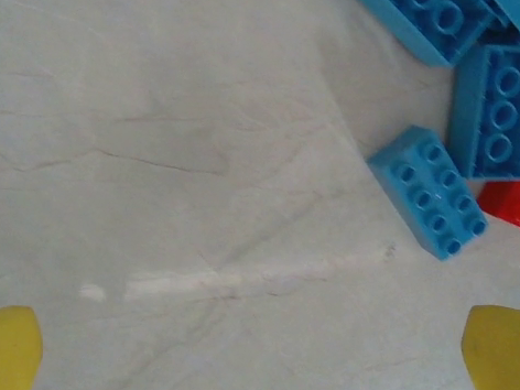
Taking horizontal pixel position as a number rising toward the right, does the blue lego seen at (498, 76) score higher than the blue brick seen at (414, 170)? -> yes
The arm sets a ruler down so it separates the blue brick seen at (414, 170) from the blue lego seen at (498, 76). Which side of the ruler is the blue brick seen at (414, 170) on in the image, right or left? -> left
